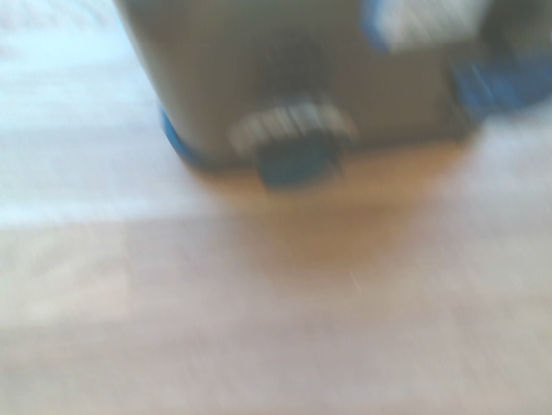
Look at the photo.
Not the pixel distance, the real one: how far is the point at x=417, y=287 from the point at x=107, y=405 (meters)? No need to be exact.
0.15 m
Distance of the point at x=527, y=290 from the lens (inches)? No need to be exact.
10 in
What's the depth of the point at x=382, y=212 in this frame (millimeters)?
270 mm
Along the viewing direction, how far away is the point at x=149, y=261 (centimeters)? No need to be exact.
27 cm
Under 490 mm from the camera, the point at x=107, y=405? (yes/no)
Yes
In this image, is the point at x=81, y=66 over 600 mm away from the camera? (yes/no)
No
